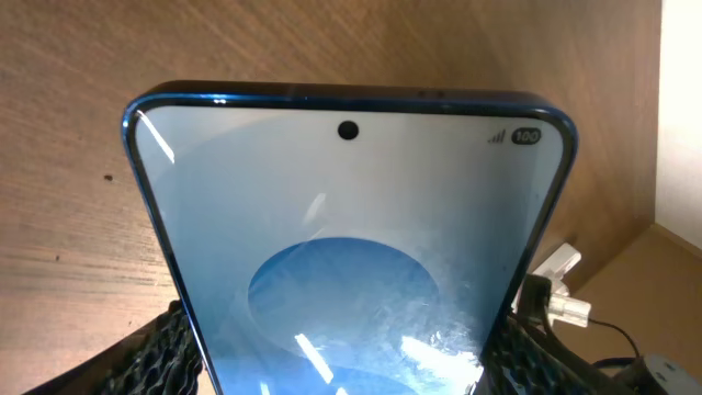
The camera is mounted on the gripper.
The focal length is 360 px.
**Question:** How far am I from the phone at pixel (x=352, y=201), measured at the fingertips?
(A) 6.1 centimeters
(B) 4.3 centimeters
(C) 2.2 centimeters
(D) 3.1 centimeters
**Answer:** B

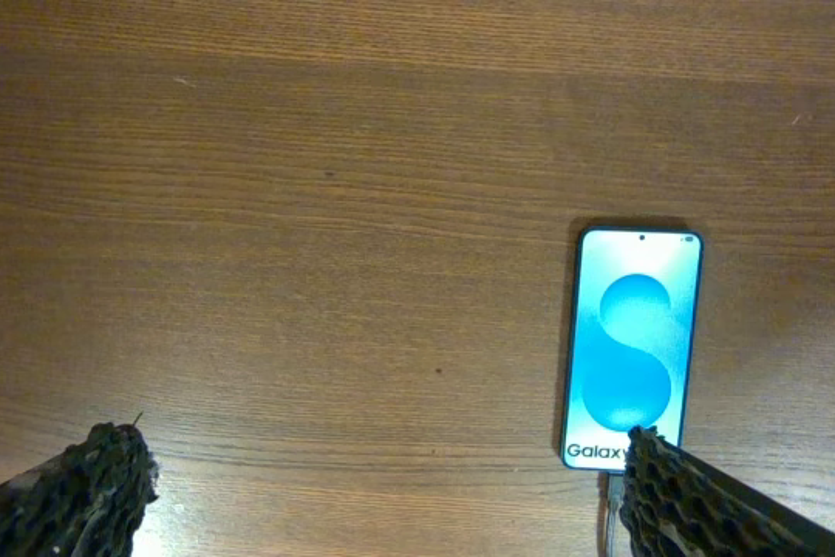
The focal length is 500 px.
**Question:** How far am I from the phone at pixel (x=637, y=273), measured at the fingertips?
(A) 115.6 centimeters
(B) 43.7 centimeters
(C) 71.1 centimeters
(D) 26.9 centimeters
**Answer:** D

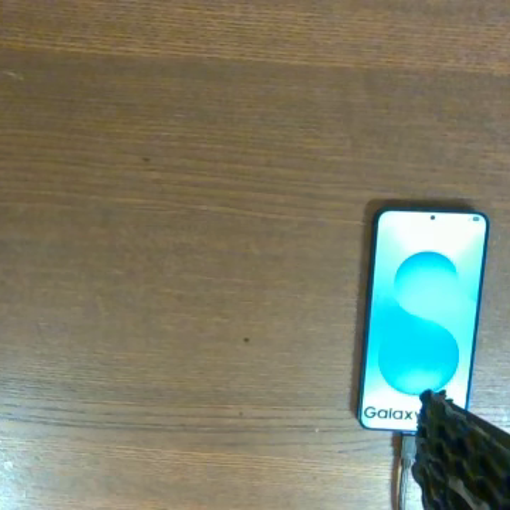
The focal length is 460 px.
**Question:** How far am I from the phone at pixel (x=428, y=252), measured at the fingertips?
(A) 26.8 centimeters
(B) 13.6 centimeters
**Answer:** A

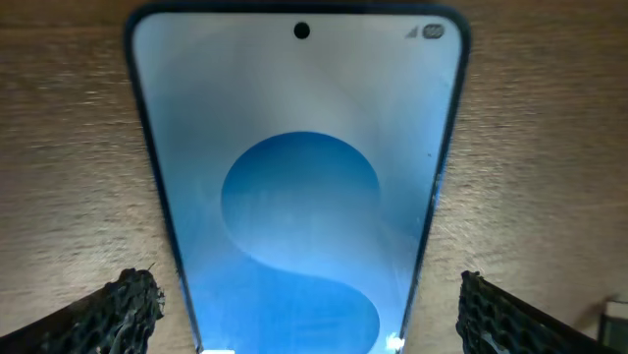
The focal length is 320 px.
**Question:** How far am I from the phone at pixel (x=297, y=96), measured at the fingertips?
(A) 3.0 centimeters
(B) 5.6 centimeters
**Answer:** B

